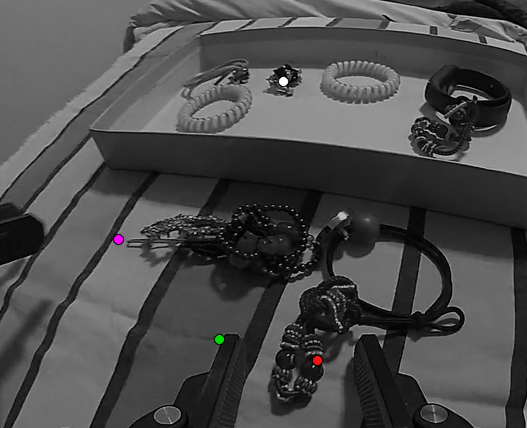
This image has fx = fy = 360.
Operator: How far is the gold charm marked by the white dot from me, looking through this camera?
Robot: Around 248 millimeters.
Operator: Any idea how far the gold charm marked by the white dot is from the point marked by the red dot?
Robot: Around 196 millimeters.
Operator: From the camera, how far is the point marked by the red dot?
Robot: Around 116 millimeters.
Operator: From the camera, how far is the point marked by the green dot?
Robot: Around 135 millimeters.
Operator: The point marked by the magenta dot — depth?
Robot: Around 188 millimeters.
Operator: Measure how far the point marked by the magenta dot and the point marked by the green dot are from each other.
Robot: Around 89 millimeters.
